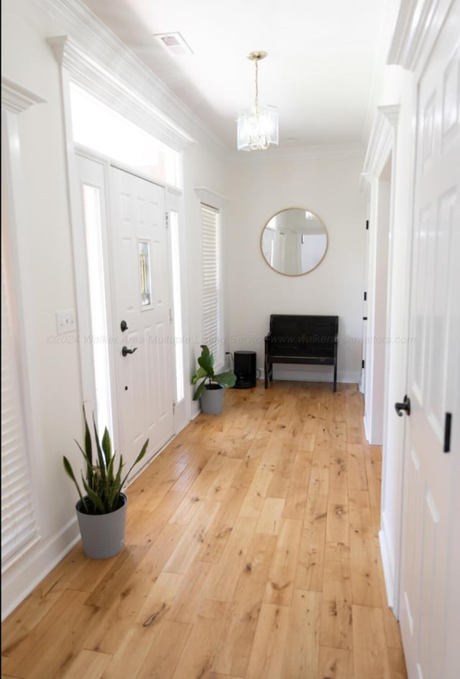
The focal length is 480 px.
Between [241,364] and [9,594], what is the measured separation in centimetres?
375

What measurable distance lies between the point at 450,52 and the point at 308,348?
14.8 ft

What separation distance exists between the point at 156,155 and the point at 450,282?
3021 mm

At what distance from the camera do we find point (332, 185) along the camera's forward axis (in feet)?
17.8

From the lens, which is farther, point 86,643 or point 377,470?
point 377,470

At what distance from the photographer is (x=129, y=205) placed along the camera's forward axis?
9.96 ft

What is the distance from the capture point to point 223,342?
18.6 feet

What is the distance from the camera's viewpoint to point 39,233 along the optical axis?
2123 millimetres

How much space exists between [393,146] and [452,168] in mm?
1289

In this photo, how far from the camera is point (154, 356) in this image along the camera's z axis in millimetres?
3523

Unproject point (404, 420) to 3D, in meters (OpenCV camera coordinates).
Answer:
(0.67, 0.31, 1.83)

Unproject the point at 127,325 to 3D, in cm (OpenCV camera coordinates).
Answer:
(-66, -9, 306)

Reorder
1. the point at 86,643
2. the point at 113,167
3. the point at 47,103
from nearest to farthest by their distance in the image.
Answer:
the point at 86,643, the point at 47,103, the point at 113,167

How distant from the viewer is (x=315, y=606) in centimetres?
200

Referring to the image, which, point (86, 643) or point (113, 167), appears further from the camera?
point (113, 167)

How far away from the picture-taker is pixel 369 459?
3484 mm

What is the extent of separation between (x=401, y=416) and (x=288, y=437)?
7.29 feet

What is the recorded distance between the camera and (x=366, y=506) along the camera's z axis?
2.82 meters

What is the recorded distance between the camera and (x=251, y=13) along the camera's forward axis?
245 centimetres

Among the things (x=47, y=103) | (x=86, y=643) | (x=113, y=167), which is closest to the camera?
(x=86, y=643)

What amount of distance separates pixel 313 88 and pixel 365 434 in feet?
8.95

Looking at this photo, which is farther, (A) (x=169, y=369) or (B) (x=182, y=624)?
(A) (x=169, y=369)

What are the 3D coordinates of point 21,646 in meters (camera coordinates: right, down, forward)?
(-0.79, 1.16, 1.80)
